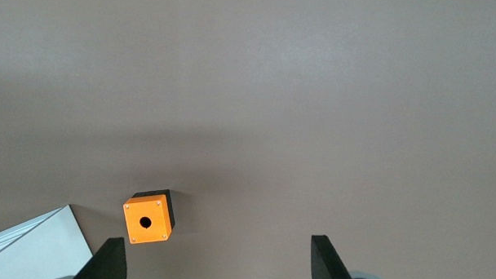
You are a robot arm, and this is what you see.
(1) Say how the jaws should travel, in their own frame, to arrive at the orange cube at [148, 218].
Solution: Left: 5.9 inches, then down: 6.1 inches, then forward: 15.5 inches
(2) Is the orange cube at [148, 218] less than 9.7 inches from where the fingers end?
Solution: No
